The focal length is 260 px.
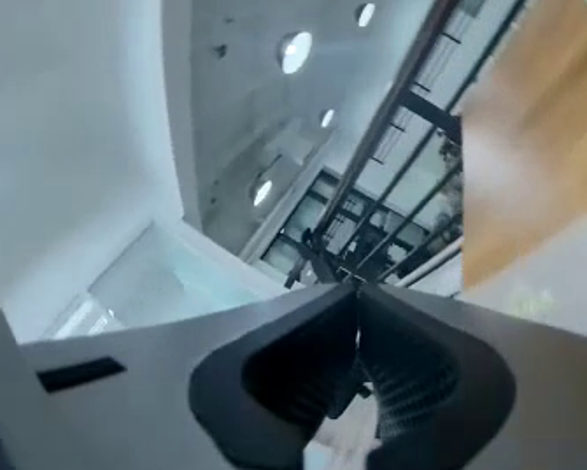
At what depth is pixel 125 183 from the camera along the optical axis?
2683mm

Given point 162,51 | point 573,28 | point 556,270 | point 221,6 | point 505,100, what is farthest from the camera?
point 221,6

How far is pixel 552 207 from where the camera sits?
19.2cm

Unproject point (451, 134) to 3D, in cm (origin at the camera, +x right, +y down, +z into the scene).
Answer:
(59.1, -36.1, 82.9)

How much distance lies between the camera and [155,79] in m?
1.410

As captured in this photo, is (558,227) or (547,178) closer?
(558,227)

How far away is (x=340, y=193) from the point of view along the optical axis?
143.8cm

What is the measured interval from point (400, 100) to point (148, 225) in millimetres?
2601

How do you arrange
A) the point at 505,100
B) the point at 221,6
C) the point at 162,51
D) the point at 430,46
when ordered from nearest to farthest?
the point at 505,100 → the point at 430,46 → the point at 162,51 → the point at 221,6

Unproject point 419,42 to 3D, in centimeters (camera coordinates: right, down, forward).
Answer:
(38.6, -60.1, 62.7)

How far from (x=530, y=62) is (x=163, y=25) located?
5.111 ft

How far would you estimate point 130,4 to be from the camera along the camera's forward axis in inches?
41.90

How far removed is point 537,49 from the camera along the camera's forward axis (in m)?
0.264

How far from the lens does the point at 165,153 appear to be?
199.2 centimetres

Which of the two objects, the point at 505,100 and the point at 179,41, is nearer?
the point at 505,100

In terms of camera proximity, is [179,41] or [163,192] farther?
[163,192]

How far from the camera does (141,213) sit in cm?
263.6

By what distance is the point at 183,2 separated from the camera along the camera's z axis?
3.383ft

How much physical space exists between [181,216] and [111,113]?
1173 mm

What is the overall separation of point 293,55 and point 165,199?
204.2 cm

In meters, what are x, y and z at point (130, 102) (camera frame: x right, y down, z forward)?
(-1.290, -0.907, 1.780)

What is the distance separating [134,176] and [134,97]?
46.80 inches

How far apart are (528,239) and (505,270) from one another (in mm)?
65
